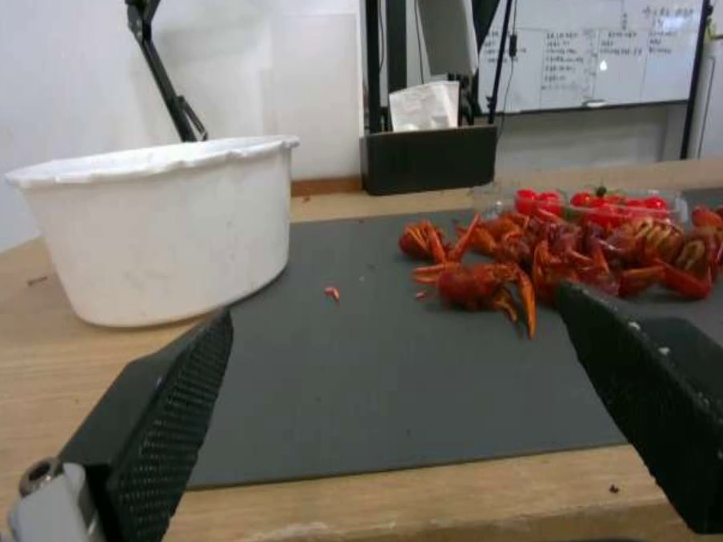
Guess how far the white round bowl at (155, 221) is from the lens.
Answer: 26.2 cm
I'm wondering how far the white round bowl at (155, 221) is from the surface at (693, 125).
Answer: 347.4 cm
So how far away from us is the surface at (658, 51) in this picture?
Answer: 247.9 cm
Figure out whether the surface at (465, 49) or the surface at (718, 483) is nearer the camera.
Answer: the surface at (718, 483)
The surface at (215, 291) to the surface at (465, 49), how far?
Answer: 116.1 cm
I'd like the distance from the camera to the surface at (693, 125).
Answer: 265.6 cm
